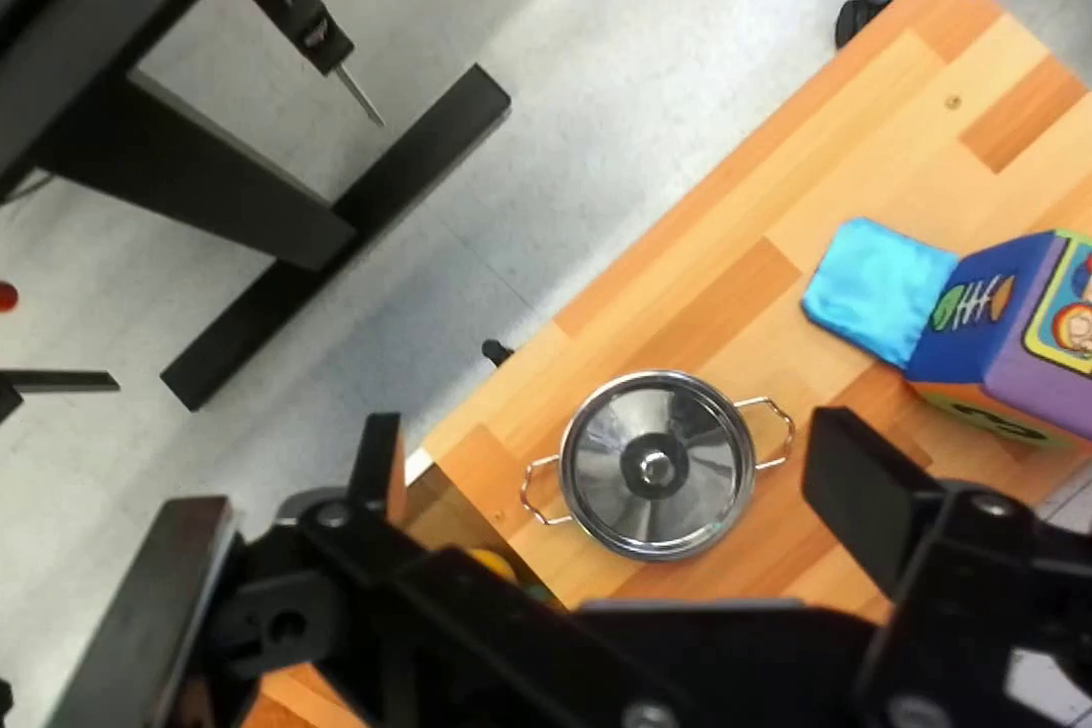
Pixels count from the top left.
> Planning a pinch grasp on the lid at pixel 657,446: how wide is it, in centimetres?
Approx. 10.1 centimetres
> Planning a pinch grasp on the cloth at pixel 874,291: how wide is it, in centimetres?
Approx. 6.3 centimetres
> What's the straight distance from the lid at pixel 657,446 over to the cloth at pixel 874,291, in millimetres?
Approx. 146 millimetres
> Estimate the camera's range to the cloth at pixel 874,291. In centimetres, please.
Approx. 40.7 centimetres
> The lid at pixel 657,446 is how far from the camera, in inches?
Approx. 15.9 inches
